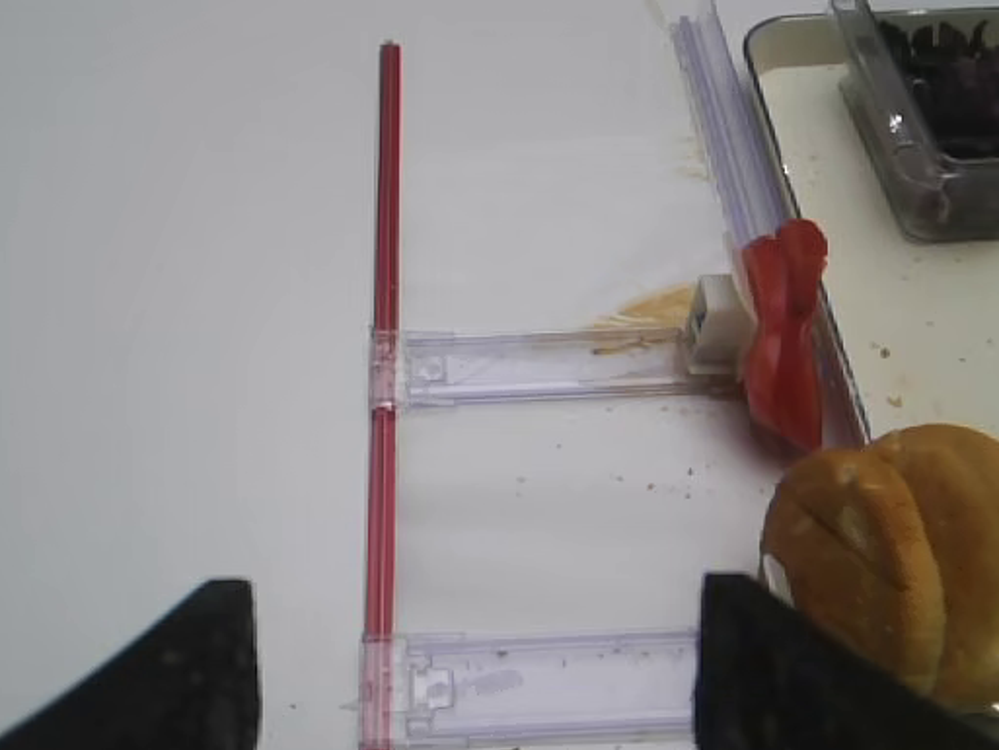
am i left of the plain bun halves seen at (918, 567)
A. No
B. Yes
B
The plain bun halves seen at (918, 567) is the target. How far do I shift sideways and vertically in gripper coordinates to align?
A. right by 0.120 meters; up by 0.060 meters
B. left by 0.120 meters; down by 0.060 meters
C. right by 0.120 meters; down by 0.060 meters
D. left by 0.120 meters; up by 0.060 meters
C
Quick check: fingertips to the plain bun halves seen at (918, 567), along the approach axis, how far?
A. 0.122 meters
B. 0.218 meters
A
